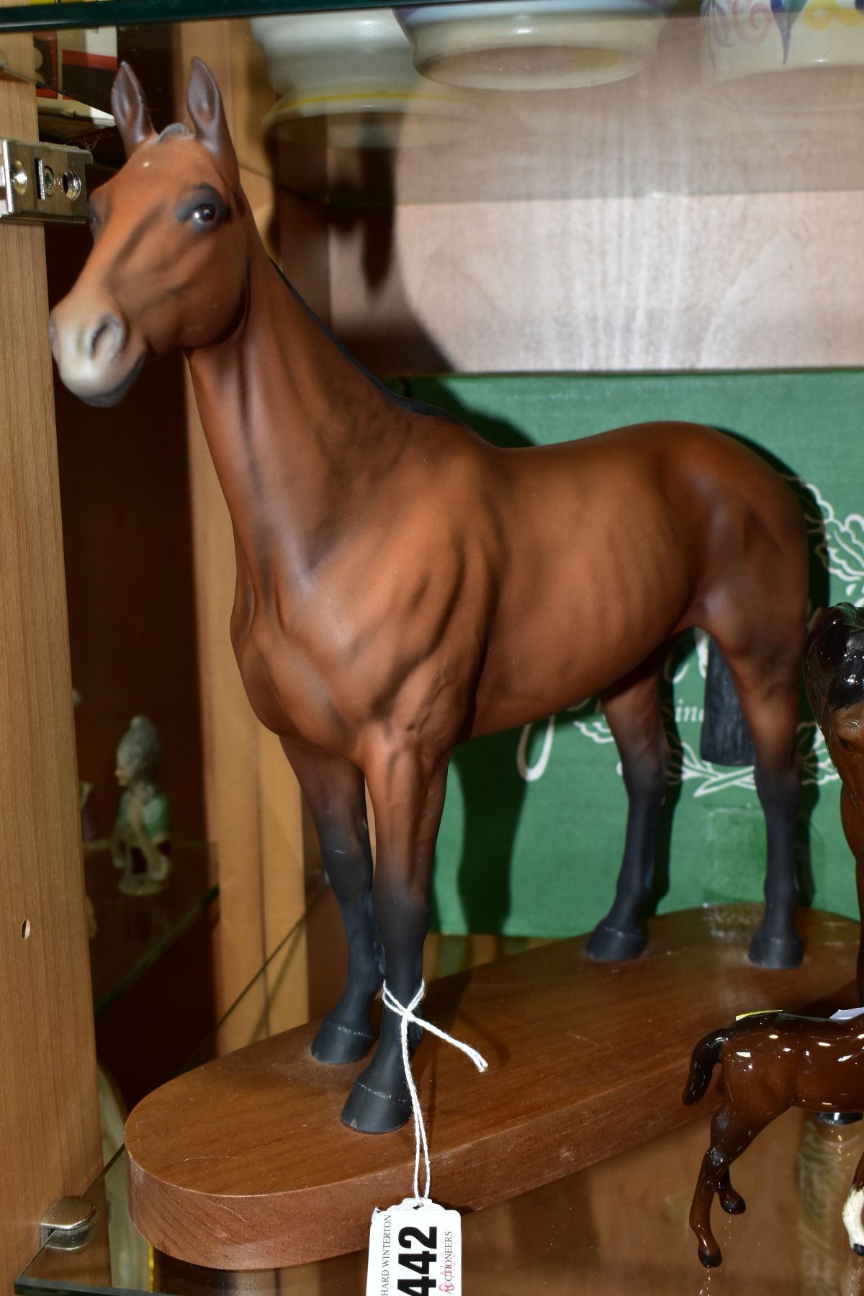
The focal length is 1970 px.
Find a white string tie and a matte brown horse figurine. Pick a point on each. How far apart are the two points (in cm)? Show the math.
White string tie: at (412, 1088), depth ~ 53.2 cm
Matte brown horse figurine: at (432, 565), depth ~ 52.6 cm
Gap across the image ~ 14.1 cm
Depth gap = 53.2 - 52.6 = 0.6 cm
Distance = sqrt(gap across the image**2 + depth gap**2) = sqrt(14.1**2 + 0.6**2) = 14.1 cm
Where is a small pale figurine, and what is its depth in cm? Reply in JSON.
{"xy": [142, 813], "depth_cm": 71.4}
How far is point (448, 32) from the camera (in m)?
0.486
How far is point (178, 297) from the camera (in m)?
0.470
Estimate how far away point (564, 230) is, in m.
0.707
